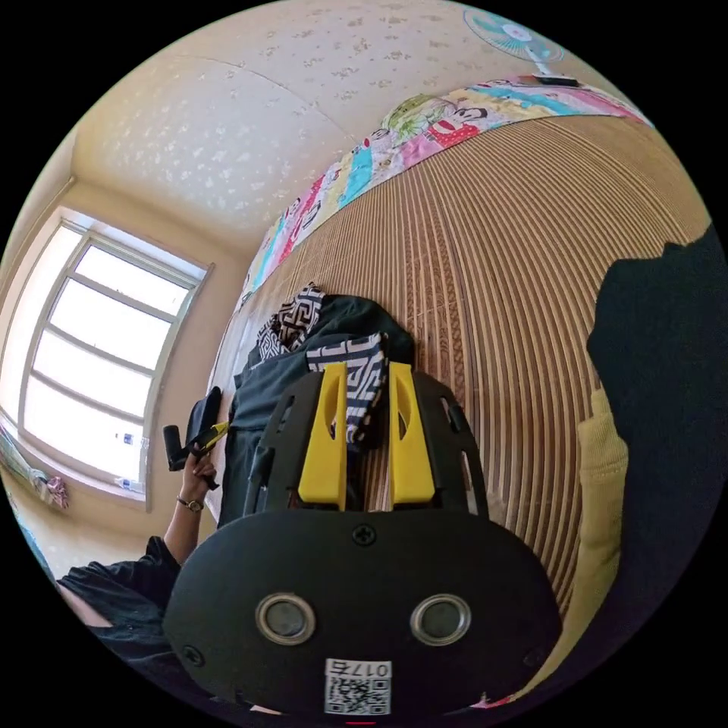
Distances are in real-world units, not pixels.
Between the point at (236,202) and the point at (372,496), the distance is 76.8 inches.
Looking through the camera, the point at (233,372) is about 28.0 inches away.
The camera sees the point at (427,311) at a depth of 9.2 inches.
